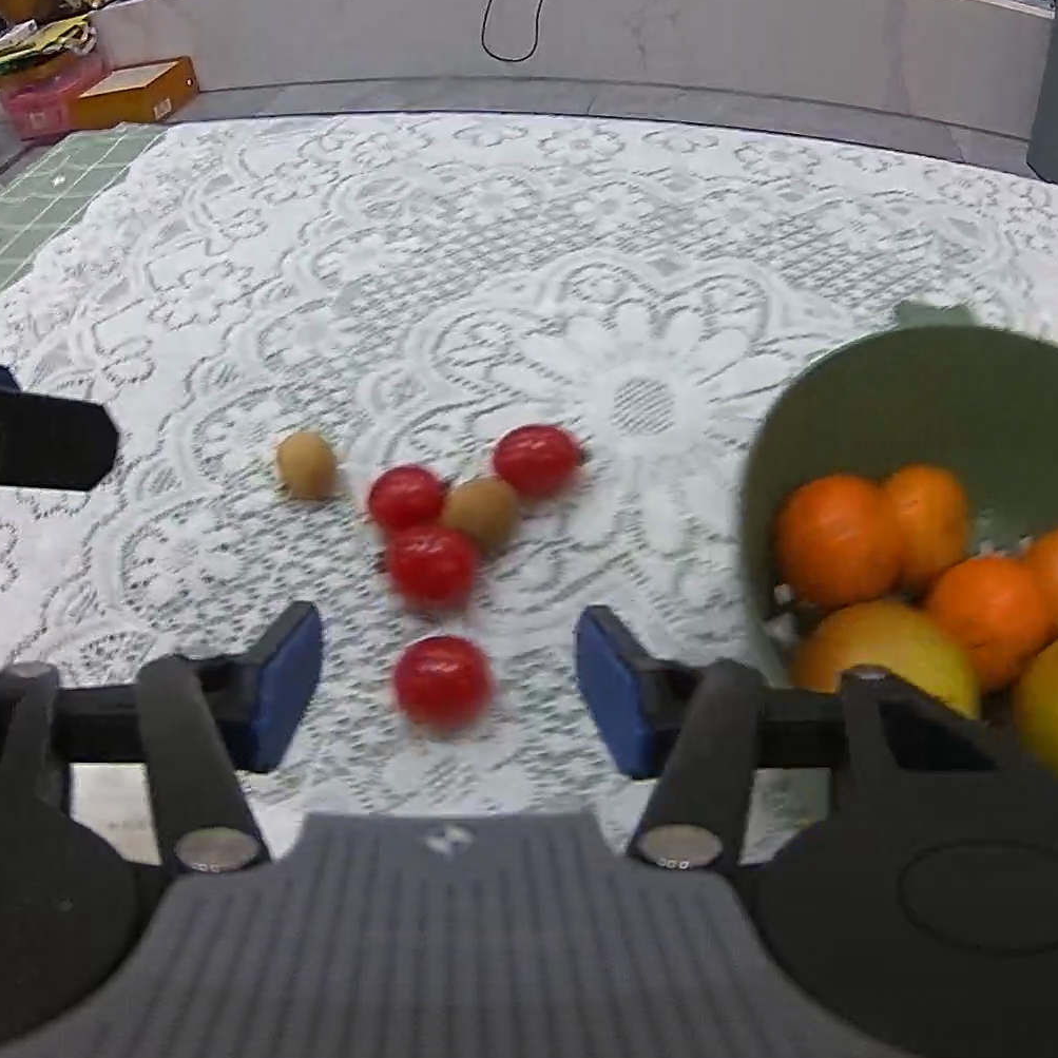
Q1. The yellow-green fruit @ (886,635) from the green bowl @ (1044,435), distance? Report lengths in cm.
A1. 12.3

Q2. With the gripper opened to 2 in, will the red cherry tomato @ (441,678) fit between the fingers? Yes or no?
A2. Yes.

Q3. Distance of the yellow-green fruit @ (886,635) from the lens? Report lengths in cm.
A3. 18.8

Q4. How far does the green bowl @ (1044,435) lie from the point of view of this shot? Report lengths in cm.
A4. 23.2

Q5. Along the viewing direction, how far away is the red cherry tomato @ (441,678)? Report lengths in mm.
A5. 239

